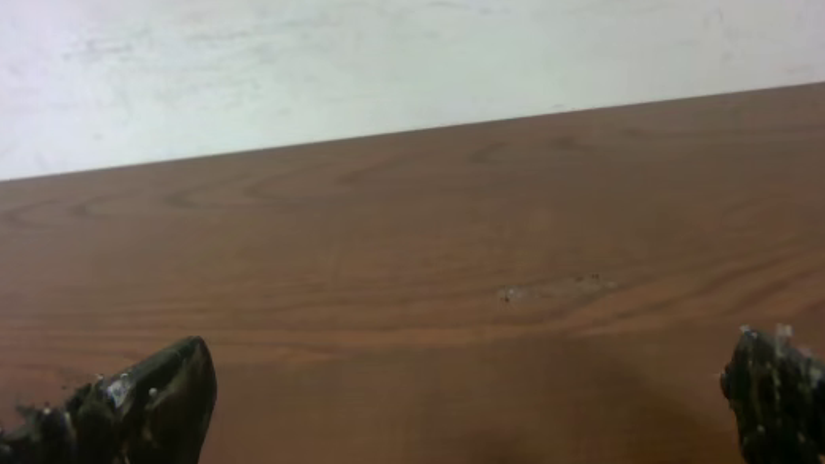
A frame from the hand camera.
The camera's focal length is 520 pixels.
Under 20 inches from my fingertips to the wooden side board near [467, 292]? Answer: Yes
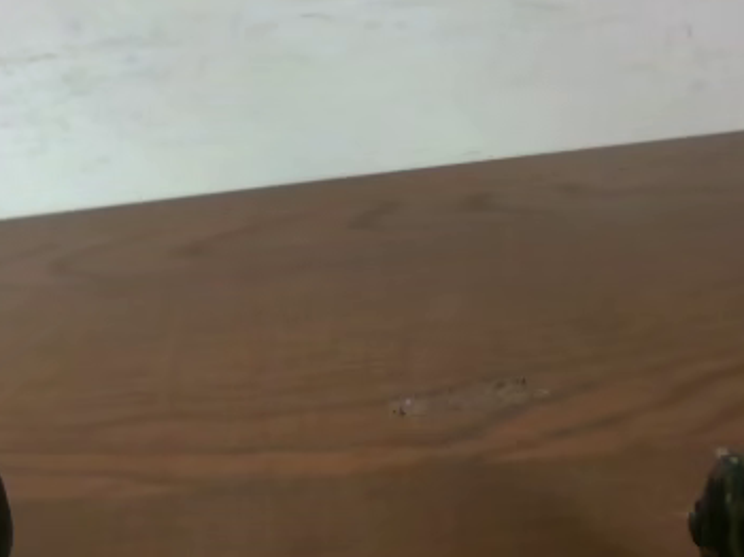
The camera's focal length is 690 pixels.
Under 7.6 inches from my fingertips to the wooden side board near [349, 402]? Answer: No
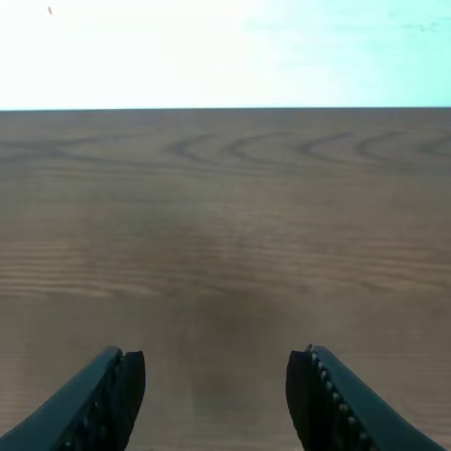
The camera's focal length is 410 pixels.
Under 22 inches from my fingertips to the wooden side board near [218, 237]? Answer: Yes
